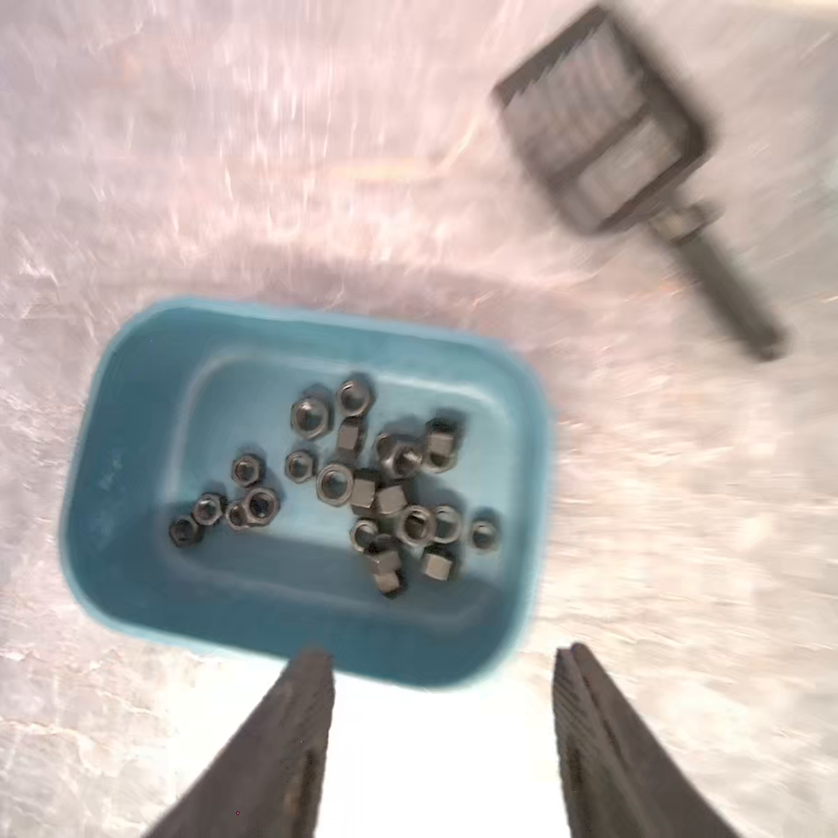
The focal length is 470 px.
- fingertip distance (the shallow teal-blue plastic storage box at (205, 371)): 27.4 centimetres
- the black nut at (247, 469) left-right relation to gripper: left
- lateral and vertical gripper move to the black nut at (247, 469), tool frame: left by 12.2 centimetres, down by 7.7 centimetres
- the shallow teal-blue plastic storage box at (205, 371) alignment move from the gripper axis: left by 15.5 centimetres, down by 2.9 centimetres
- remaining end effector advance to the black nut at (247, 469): 18.7 centimetres
